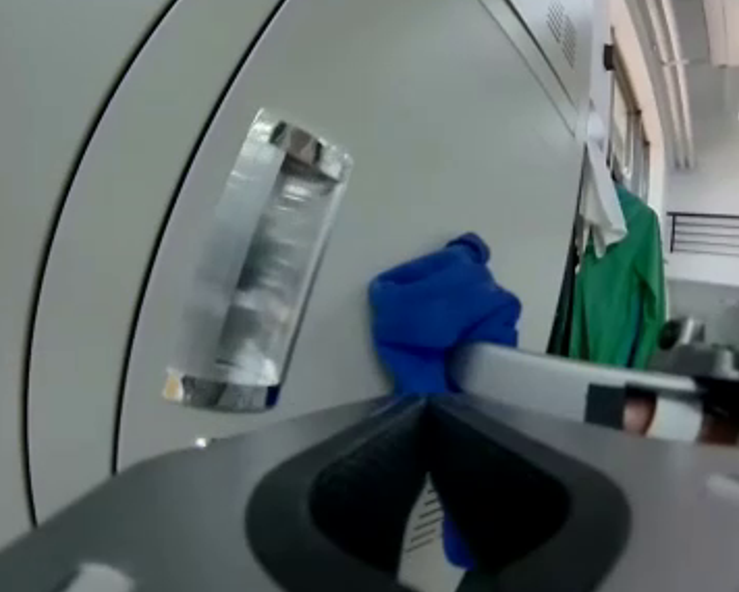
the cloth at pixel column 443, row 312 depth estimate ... 13.9 cm.
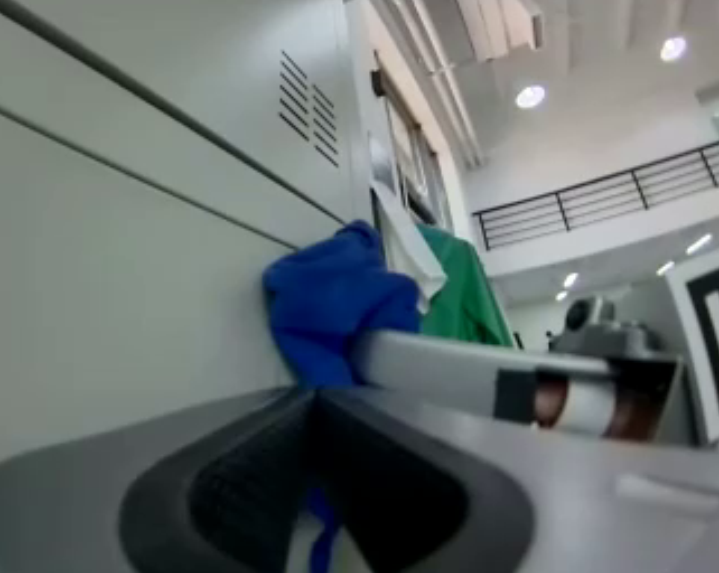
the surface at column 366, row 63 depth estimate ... 203.9 cm.
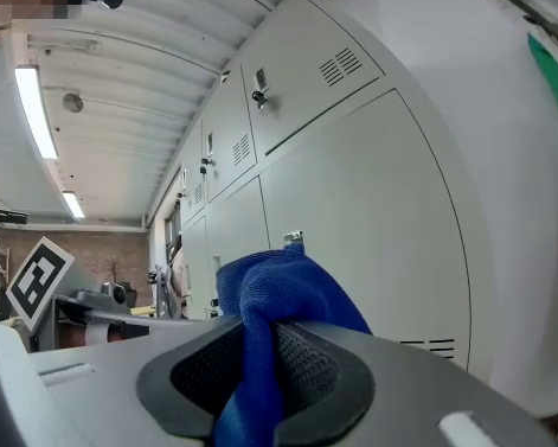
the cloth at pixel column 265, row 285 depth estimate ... 10.0 cm.
